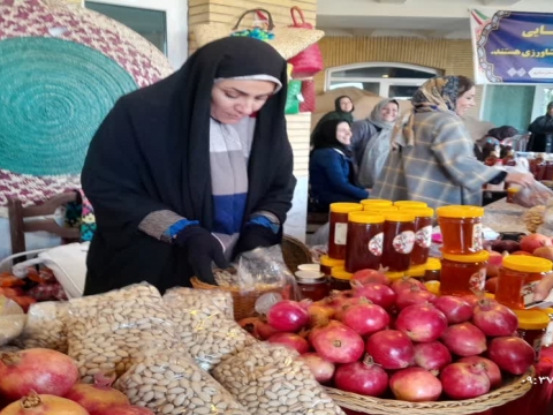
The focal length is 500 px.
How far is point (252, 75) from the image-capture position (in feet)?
4.82

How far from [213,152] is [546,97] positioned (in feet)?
34.6

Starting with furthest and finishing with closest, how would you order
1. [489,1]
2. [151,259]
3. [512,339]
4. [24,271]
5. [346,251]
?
1. [489,1]
2. [24,271]
3. [151,259]
4. [346,251]
5. [512,339]

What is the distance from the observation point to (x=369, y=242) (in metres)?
1.28

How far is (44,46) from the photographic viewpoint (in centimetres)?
235

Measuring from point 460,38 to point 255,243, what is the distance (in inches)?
358

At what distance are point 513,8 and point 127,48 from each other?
5930 mm

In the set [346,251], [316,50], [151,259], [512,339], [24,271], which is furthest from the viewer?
[316,50]

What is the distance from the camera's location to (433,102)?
2.56m

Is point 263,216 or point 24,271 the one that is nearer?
point 263,216

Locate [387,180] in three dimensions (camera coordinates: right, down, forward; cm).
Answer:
(62, -15, 281)

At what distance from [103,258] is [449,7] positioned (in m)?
6.42

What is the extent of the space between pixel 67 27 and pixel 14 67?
1.05 feet

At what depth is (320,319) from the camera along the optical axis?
1.04 metres

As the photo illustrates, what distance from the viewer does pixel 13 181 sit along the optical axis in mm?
2333

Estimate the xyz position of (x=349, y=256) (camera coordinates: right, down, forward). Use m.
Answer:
(0.19, 0.13, 1.31)

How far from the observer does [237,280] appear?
4.26 feet

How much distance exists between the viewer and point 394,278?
1.31m

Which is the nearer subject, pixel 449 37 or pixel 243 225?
pixel 243 225

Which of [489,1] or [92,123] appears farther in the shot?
[489,1]

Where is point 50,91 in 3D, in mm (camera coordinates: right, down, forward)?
(-1056, -540, 2375)

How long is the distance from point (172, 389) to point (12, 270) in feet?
6.31

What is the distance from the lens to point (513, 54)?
5.97 m
